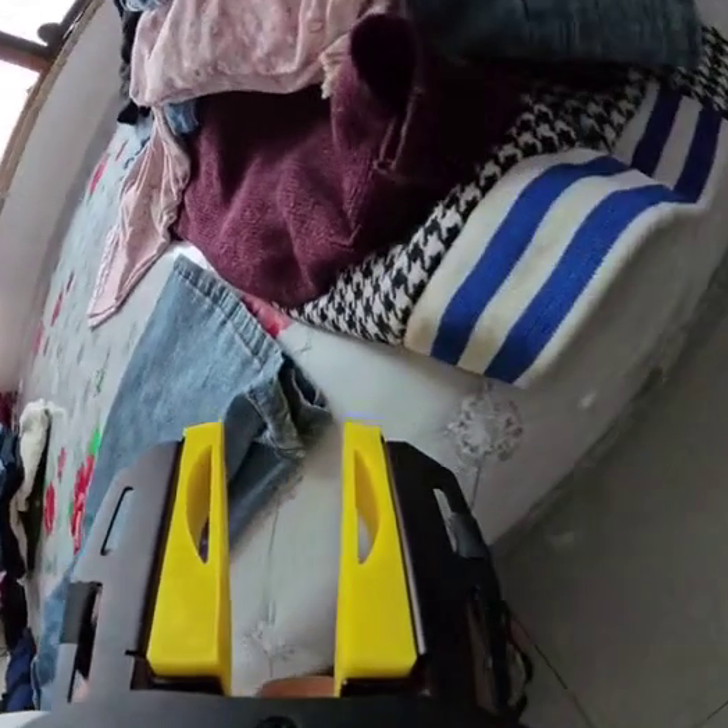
Query: Looking at this photo, what's the depth of the surface at (x=209, y=238), in inches?
Result: About 13.7 inches
Query: Checking: how far is the surface at (x=89, y=127) from my camera right now, in inches?
Result: About 52.9 inches
Query: Any idea how far the surface at (x=227, y=264) is from the surface at (x=307, y=109), in inches?
Result: About 5.5 inches
Query: Measure how far the surface at (x=273, y=406) and the surface at (x=209, y=238) are from each other. [inches]
Result: About 8.2 inches
